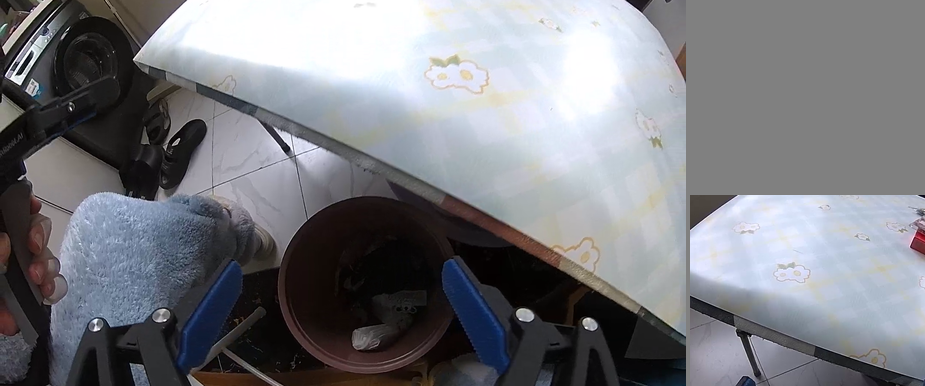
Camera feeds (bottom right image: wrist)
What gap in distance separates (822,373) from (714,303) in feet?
1.752

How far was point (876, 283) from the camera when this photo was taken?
0.928 feet

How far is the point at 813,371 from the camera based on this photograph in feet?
2.295

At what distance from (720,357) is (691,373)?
120 mm

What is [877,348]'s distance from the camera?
22.2 centimetres

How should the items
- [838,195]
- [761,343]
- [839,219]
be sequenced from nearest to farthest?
1. [839,219]
2. [838,195]
3. [761,343]

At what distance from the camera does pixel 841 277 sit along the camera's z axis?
0.285 m

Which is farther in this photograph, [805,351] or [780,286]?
[780,286]

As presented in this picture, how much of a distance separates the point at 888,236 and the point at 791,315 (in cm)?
23.8

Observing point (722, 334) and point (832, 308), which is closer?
point (832, 308)

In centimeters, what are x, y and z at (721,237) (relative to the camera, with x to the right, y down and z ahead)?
(-13.6, -8.5, 33.1)

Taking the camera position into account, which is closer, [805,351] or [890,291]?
[805,351]

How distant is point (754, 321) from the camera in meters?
0.243

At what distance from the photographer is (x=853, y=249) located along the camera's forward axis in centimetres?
33.0

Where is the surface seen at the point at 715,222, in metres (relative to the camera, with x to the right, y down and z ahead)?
(-0.164, -0.121, 0.361)

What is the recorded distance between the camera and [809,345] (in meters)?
0.229

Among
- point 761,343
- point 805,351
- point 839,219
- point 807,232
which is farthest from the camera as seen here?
point 761,343

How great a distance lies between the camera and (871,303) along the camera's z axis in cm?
25.8

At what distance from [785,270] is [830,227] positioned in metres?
0.131

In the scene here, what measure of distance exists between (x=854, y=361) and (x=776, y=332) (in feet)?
0.291

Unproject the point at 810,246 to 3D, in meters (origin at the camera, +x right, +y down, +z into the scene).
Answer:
(0.003, -0.065, 0.326)

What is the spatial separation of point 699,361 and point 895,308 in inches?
27.05

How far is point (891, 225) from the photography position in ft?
1.323
